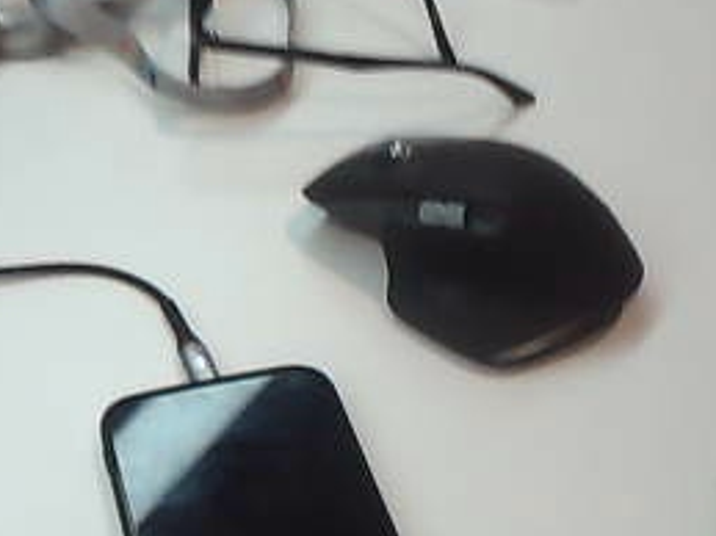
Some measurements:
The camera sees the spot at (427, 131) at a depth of 53.8 centimetres.
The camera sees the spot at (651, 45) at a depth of 58.8 centimetres.
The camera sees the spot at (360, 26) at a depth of 58.5 centimetres.
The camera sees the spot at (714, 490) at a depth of 42.0 centimetres.
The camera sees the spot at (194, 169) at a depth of 51.1 centimetres.
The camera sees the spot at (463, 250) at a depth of 44.5 centimetres.
